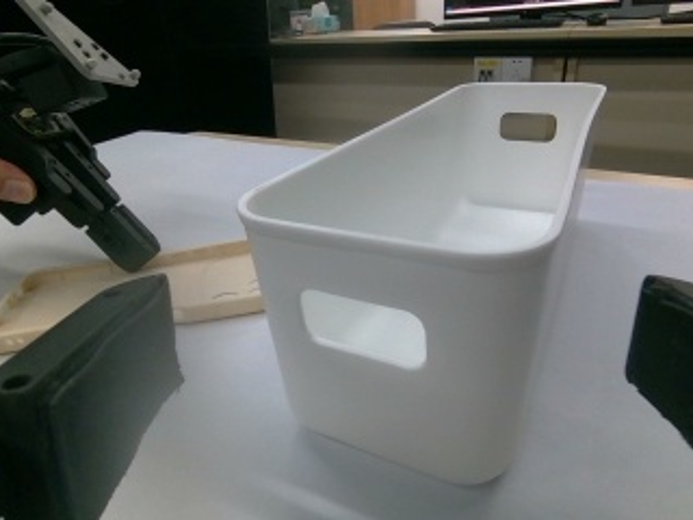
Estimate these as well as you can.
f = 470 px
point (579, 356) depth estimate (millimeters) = 225
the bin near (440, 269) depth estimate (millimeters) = 114
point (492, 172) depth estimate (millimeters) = 367
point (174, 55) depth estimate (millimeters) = 1573
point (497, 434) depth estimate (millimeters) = 144
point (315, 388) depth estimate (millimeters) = 168
